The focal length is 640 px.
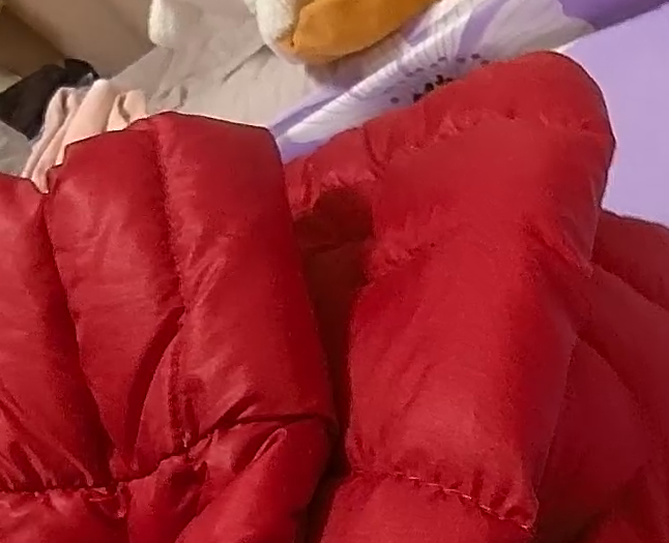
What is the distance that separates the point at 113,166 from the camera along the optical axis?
109mm

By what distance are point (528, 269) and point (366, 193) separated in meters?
0.052

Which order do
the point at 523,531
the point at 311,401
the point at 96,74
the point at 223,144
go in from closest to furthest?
1. the point at 523,531
2. the point at 311,401
3. the point at 223,144
4. the point at 96,74

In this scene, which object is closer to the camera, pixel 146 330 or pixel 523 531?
pixel 523 531

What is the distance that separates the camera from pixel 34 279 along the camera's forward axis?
10.6cm

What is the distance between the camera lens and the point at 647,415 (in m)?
0.119

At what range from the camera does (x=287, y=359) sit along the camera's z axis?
96 millimetres

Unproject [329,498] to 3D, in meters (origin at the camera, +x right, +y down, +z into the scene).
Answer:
(-0.001, 0.033, 0.088)

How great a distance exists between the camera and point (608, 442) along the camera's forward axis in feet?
0.354

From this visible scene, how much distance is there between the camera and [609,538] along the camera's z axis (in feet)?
0.359

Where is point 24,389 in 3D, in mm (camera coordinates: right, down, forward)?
(-57, 19, 105)

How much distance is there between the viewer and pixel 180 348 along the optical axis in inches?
3.85

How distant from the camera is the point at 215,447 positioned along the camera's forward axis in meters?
0.091

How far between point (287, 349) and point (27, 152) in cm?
70.7

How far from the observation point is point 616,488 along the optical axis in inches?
4.35

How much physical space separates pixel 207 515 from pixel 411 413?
33mm

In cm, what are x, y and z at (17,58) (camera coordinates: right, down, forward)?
(-85.1, -64.5, 156.3)

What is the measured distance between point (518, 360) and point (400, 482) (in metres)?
0.022

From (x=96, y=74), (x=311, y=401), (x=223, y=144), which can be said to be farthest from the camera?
(x=96, y=74)

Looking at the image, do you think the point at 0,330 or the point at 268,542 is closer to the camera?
the point at 268,542

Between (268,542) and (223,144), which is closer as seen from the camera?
(268,542)

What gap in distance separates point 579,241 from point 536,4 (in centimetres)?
29.8

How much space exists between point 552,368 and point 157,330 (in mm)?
61
